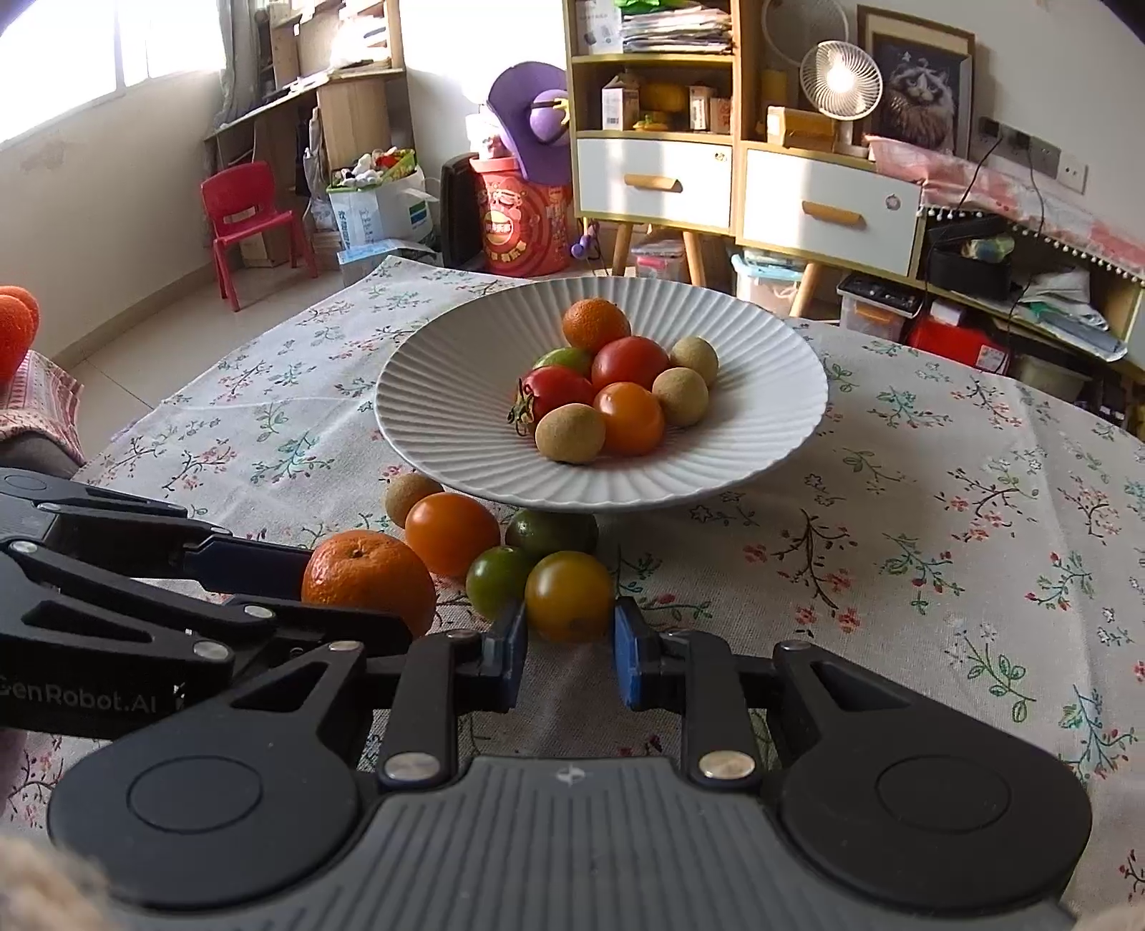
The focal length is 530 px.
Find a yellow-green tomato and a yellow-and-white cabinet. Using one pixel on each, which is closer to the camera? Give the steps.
Yellow-green tomato: pixel (569, 595), depth ≈ 14.4 cm
Yellow-and-white cabinet: pixel (753, 182), depth ≈ 89.3 cm
Compare the depths: 14.4 < 89.3
Closer: yellow-green tomato
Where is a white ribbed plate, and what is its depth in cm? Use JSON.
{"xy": [444, 409], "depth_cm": 24.0}
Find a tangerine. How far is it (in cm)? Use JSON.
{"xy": [369, 581], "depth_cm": 13.8}
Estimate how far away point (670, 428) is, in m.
0.240
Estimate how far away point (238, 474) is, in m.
0.261
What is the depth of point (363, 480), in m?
0.250
